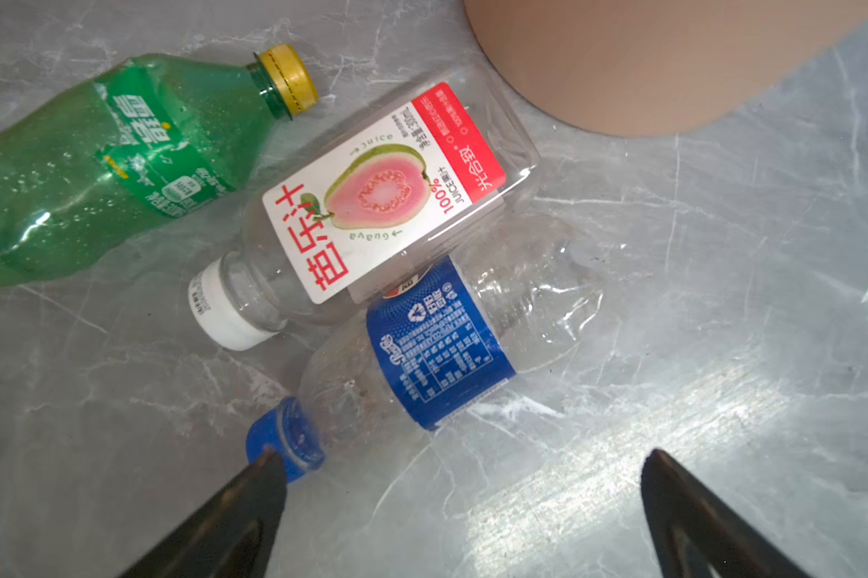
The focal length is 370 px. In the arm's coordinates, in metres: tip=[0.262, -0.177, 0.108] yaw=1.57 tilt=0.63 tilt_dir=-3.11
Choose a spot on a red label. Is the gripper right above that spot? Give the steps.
Red label: pixel (453, 129)
Spot straight below the gripper: (463, 421)
Offset right in the picture: about -0.004 m
Offset up in the picture: about 0.111 m
Picture right, in the arm's axes = (cos(yaw), sin(yaw)) = (cos(1.57), sin(1.57)) = (0.001, 1.000)
Picture up, in the arm's axes = (-sin(yaw), cos(yaw)) = (-1.000, 0.001)
Move = offset right * picture right + offset up * picture up = -0.004 * (0.001, 1.000) + 0.111 * (-1.000, 0.001) = (-0.111, -0.004) m
New position = tip + move = (0.262, -0.177) + (-0.111, -0.004) = (0.151, -0.181) m
Distance to move = sqrt((-0.111)^2 + (-0.004)^2) = 0.111 m
Lined up (within 0.02 m)? 0.111 >= 0.02, so no
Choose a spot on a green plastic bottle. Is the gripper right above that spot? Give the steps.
Green plastic bottle: pixel (145, 142)
Spot straight below the gripper: (463, 421)
Offset right in the picture: about -0.131 m
Offset up in the picture: about 0.106 m
Picture right, in the arm's axes = (cos(yaw), sin(yaw)) = (cos(1.57), sin(1.57)) = (0.001, 1.000)
Picture up, in the arm's axes = (-sin(yaw), cos(yaw)) = (-1.000, 0.001)
Move = offset right * picture right + offset up * picture up = -0.131 * (0.001, 1.000) + 0.106 * (-1.000, 0.001) = (-0.106, -0.131) m
New position = tip + move = (0.262, -0.177) + (-0.106, -0.131) = (0.156, -0.308) m
Distance to move = sqrt((-0.106)^2 + (-0.131)^2) = 0.169 m
Lined up (within 0.02 m)? 0.169 >= 0.02, so no
